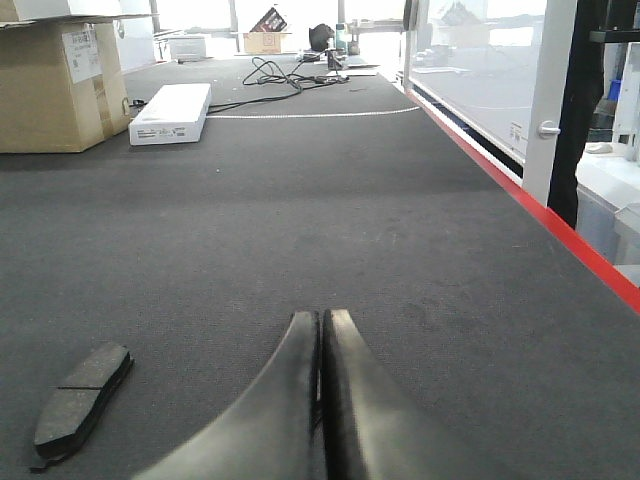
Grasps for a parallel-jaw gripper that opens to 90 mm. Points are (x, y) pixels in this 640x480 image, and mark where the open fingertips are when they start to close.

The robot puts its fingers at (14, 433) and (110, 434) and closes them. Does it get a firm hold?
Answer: Yes

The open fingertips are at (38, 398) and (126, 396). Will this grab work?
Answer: Yes

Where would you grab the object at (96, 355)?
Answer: [[43, 396], [122, 398]]

